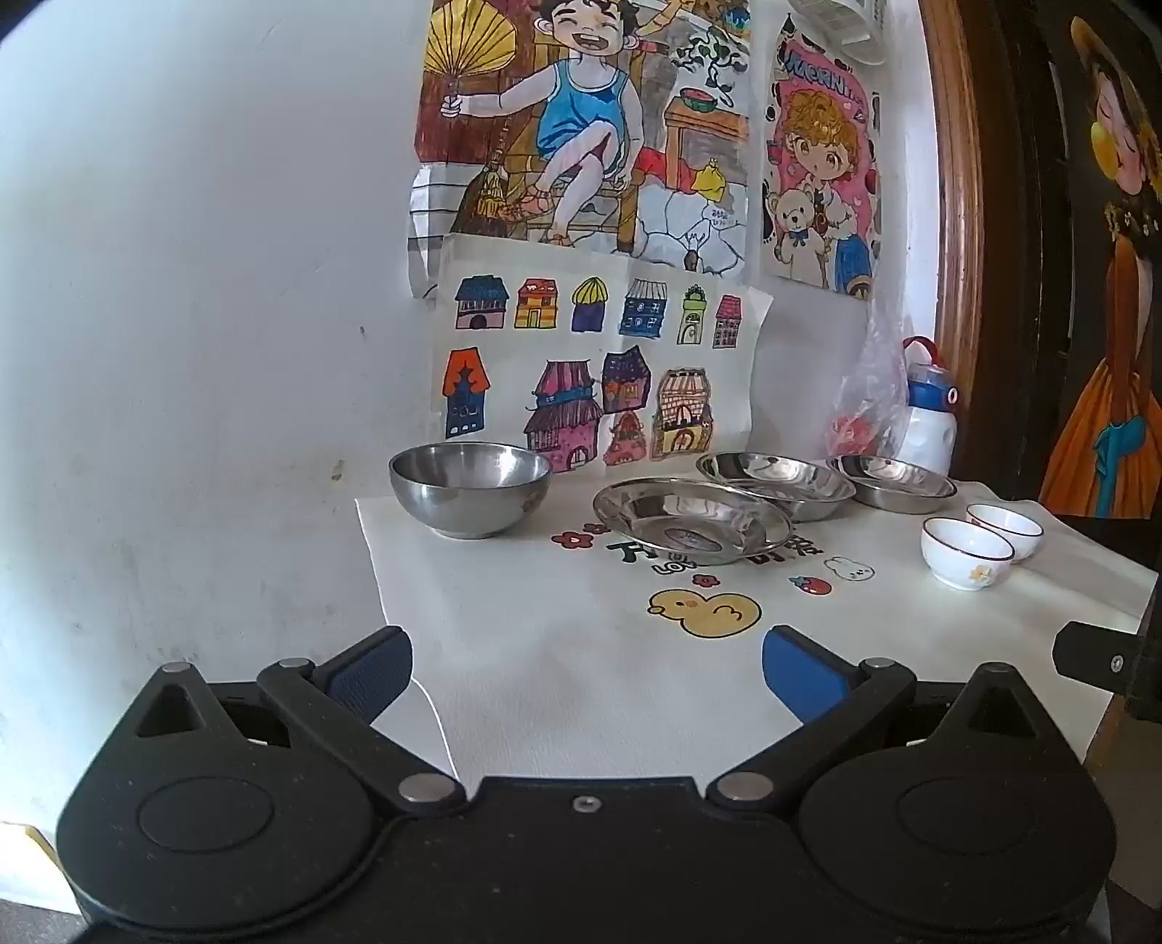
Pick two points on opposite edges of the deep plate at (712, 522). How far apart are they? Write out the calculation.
Physical span ≈ 15.1 cm
Opposite edges: (600, 492), (781, 544)
Apparent span = √((781 - 600)² + (544 - 492)²) = 188 px
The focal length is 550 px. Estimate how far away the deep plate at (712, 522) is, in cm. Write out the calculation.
Depth = focal length · physical span / apparent span = 550 · 15.1 / 188 = 44.2 cm
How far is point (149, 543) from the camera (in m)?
0.365
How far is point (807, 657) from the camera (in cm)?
11.1
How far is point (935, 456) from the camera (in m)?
0.612
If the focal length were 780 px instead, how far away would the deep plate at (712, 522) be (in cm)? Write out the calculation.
Depth = focal length · physical span / apparent span = 780 · 15.1 / 188 = 62.6 cm
